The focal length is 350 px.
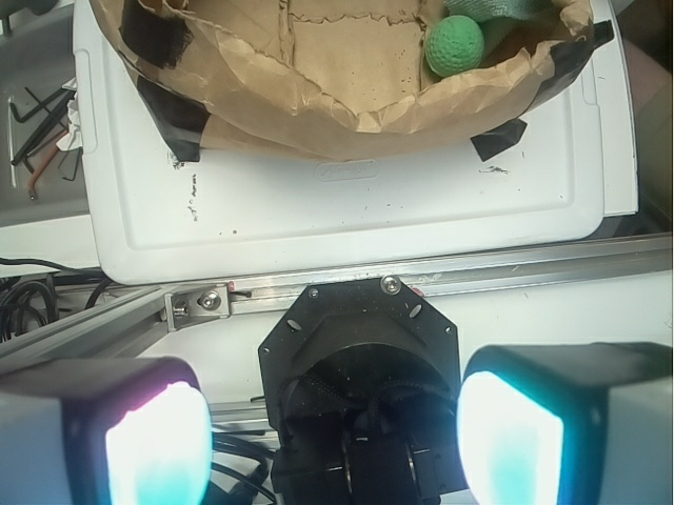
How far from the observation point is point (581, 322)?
256 millimetres

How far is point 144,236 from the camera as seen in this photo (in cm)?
25.6

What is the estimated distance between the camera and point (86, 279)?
27.6 cm

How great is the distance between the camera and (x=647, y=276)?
254 mm

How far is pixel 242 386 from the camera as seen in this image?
0.874 ft

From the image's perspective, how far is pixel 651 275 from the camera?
254mm

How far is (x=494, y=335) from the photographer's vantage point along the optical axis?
0.850 feet

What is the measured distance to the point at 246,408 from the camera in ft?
0.87
